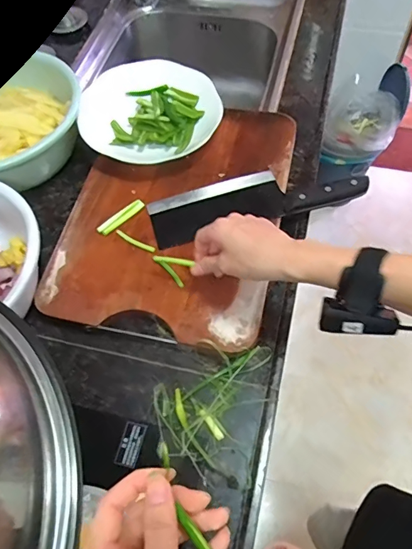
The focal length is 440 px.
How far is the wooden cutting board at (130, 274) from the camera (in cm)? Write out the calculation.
Edge pixels: (228, 110), (184, 343)
Real size: about 32.9 cm
Size in pixels = sqrt((228 - 184)^2 + (343 - 110)^2) = 237 px
Depth = focal length * real size / size in pixels = 440 * 32.9 / 237 = 61.1 cm
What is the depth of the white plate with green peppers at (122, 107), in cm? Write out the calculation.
Edge pixels: (77, 111), (223, 111)
Real size: about 22.2 cm
Size in pixels = 223 - 77 = 146 px
Depth = focal length * real size / size in pixels = 440 * 22.2 / 146 = 66.9 cm
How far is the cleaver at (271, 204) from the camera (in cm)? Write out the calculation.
Edge pixels: (153, 231), (367, 176)
Real size: about 30.3 cm
Size in pixels = sqrt((367 - 153)^2 + (231 - 176)^2) = 221 px
Depth = focal length * real size / size in pixels = 440 * 30.3 / 221 = 60.3 cm
